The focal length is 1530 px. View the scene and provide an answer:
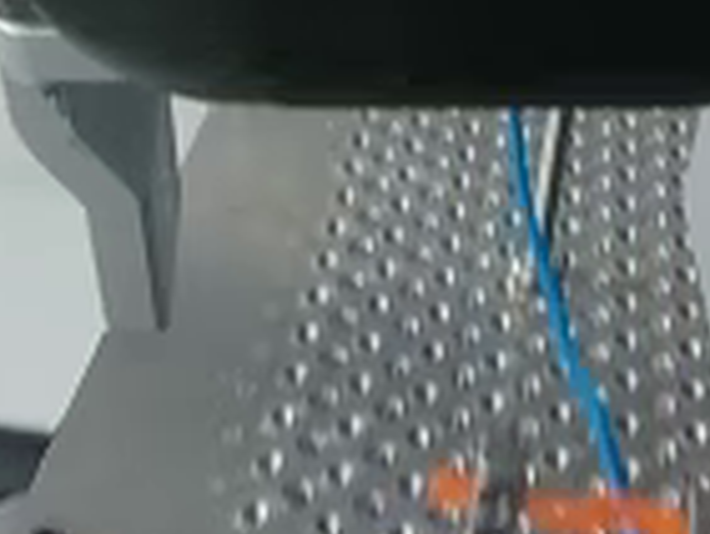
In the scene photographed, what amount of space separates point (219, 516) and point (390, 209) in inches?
6.38

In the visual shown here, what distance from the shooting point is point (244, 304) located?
0.494 meters

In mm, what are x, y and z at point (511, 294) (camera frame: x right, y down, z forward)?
(52, 9, 509)

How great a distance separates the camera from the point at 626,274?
524mm

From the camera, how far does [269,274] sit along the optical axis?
50.9cm

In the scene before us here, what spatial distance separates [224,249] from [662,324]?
0.484 feet

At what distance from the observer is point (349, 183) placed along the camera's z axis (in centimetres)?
55.7

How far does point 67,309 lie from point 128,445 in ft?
3.960

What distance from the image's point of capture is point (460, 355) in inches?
18.92

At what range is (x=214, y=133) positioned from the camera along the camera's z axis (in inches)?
22.82

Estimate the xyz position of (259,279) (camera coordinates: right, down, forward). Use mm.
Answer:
(-32, 4, 507)

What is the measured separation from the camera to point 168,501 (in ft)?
1.383

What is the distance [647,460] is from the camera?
44.8 cm

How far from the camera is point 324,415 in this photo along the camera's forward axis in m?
0.453

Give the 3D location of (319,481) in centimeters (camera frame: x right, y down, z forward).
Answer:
(-1.0, 6.0, 43.1)
